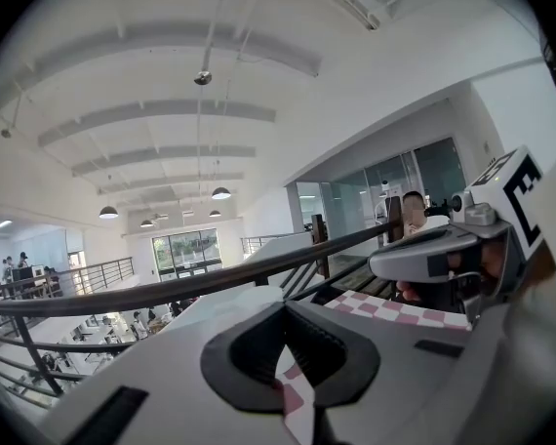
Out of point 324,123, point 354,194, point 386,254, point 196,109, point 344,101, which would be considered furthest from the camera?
point 354,194

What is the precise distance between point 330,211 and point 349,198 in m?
0.712

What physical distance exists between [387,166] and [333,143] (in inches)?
78.92

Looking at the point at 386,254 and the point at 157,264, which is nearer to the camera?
the point at 386,254

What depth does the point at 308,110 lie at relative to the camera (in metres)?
2.184

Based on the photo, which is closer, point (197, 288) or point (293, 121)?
point (197, 288)

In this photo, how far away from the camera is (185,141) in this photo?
3258mm

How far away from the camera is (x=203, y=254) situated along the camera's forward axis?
598.8cm

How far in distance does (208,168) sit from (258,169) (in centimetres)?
173.0

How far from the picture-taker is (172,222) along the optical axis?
5.516 metres

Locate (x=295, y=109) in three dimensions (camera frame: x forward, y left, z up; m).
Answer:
(2.469, -0.326, 2.214)

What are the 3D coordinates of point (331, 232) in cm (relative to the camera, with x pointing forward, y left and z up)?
(439.0, -165.2, -31.5)

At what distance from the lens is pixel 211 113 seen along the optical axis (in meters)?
2.506

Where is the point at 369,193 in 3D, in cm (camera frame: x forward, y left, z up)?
(341.1, -236.0, 76.1)

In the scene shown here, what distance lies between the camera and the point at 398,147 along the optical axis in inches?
96.20

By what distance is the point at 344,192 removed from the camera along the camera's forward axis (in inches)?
164.71

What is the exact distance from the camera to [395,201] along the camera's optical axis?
4.437 feet

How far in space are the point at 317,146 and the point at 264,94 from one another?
5.349ft

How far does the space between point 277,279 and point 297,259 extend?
179.3cm

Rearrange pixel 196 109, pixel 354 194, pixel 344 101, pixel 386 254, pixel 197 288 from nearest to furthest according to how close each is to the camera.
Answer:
pixel 386 254 → pixel 197 288 → pixel 344 101 → pixel 196 109 → pixel 354 194

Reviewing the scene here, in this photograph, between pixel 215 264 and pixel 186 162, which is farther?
pixel 215 264

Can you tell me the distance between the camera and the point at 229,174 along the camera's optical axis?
5.336 meters

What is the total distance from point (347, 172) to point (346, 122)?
241.8 centimetres
